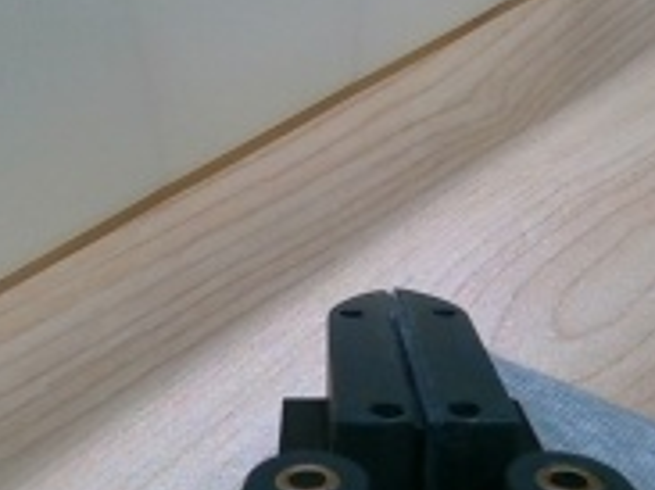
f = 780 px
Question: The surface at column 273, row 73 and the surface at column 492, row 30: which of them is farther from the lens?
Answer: the surface at column 492, row 30

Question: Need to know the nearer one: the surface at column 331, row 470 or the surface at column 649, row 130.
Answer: the surface at column 331, row 470

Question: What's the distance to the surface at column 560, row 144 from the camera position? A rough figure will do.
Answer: 19 centimetres

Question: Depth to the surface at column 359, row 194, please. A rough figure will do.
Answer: 18 centimetres

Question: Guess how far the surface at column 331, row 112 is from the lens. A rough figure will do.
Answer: 20 centimetres

